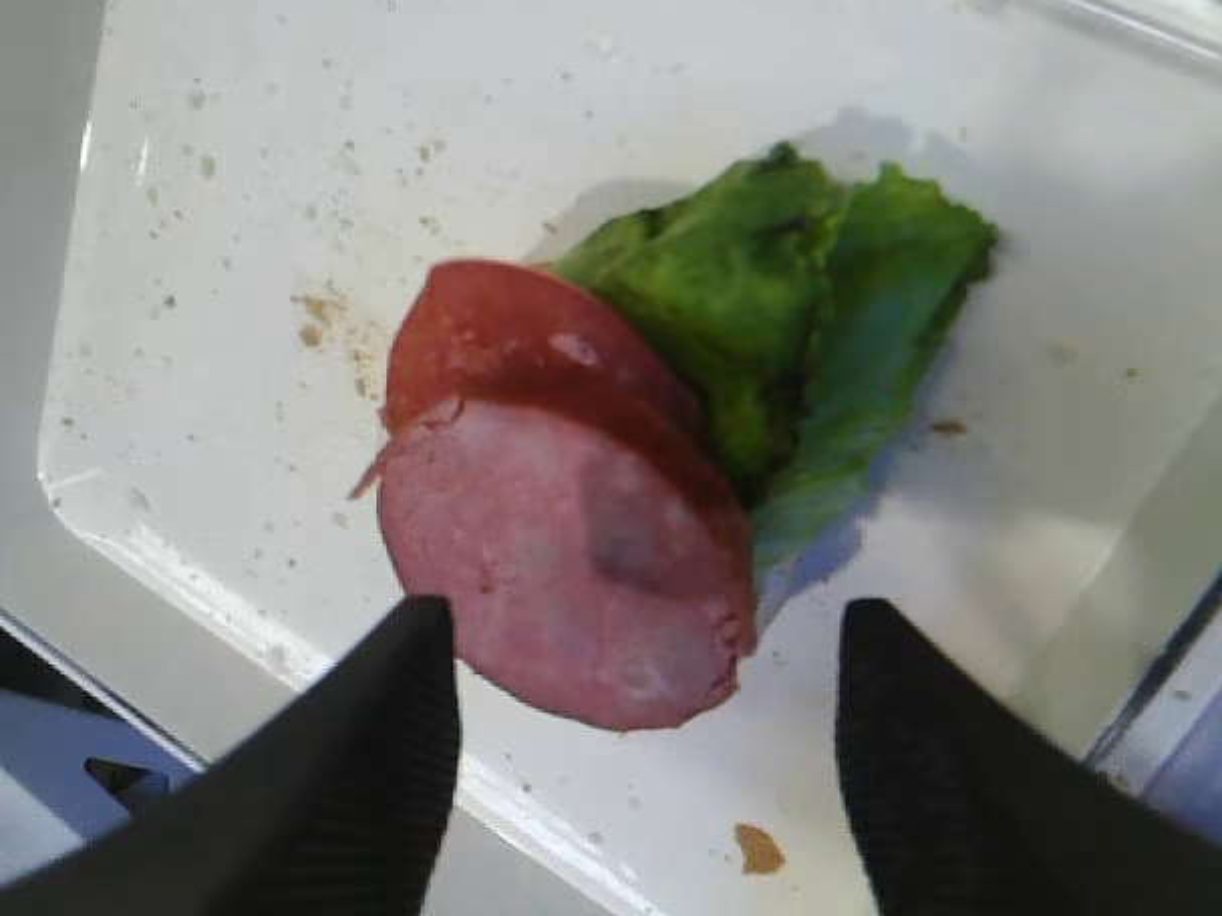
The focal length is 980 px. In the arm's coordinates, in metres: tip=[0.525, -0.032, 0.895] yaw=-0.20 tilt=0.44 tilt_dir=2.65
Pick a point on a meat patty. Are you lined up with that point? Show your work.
Meat patty: pixel (486, 317)
Where the gripper would land: (714, 597)
Offset right in the picture ≈ -0.042 m
Offset up in the picture ≈ 0.036 m
Picture right, in the arm's axes = (cos(yaw), sin(yaw)) = (cos(-0.20), sin(-0.20)) = (0.980, -0.199)
Picture up, in the arm's axes = (-sin(yaw), cos(yaw)) = (0.199, 0.980)
Move = offset right * picture right + offset up * picture up = -0.042 * (0.980, -0.199) + 0.036 * (0.199, 0.980) = (-0.034, 0.044) m
Goal = tip + move = (0.525, -0.032) + (-0.034, 0.044) = (0.491, 0.012) m
Distance to move = sqrt((-0.034)^2 + 0.044^2) = 0.056 m
Lined up (within 0.02 m)? 0.056 >= 0.02, so no
